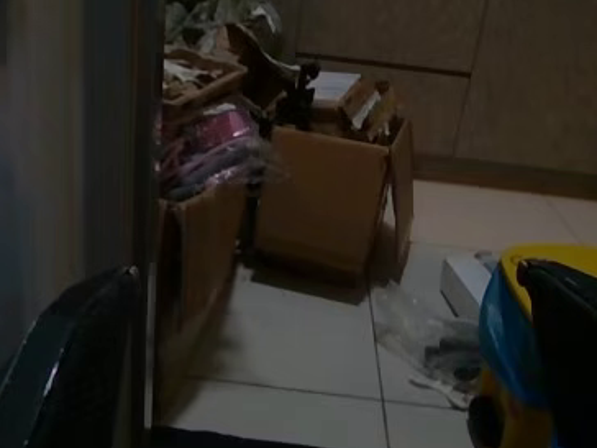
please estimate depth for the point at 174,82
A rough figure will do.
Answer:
Roughly 35 in.
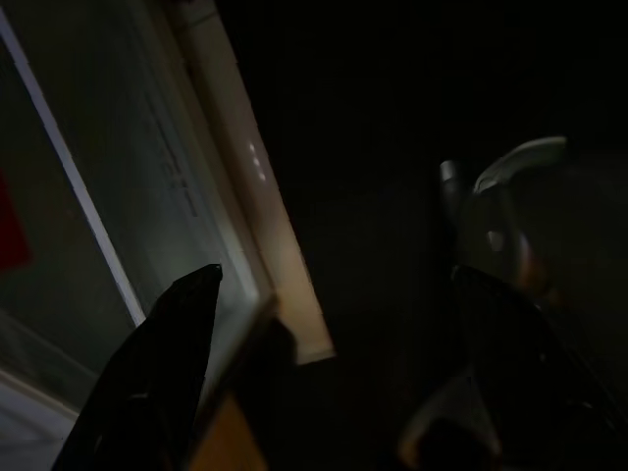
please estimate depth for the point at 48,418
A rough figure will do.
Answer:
Roughly 11 in.
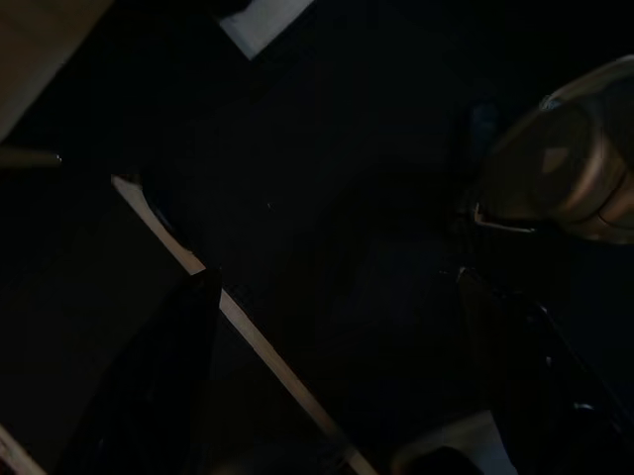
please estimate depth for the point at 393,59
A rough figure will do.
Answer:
Roughly 23 in.
